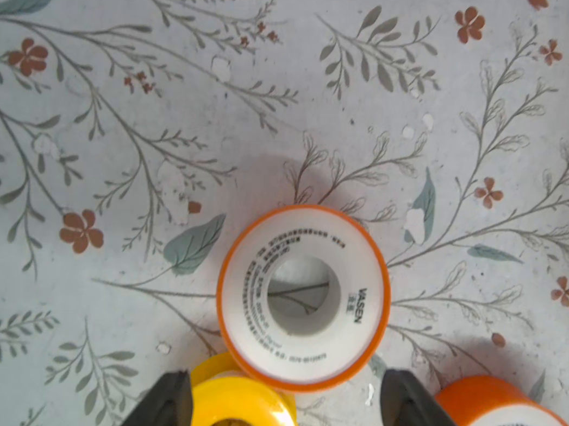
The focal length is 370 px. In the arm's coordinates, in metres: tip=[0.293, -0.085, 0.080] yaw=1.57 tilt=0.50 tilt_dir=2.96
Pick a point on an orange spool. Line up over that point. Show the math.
Orange spool: at (305, 297)
Going straight down, the gripper lands at: (284, 320)
Error right in the image ≈ 0.011 m
Error up in the image ≈ 0.003 m
Image right, in the arm's axes = (cos(yaw), sin(yaw)) = (cos(1.57), sin(1.57)) = (0.001, 1.000)
Image up, in the arm's axes = (-sin(yaw), cos(yaw)) = (-1.000, 0.001)
Move = error right × image right + error up × image up = 0.011 × (0.001, 1.000) + 0.003 × (-1.000, 0.001) = (-0.003, 0.011) m
New position = tip + move = (0.293, -0.085) + (-0.003, 0.011) = (0.290, -0.074) m
Length of the move = √((-0.003)² + 0.011²) = 0.011 m
Already lined up (within 0.02 m)? 0.011 < 0.02, so yes
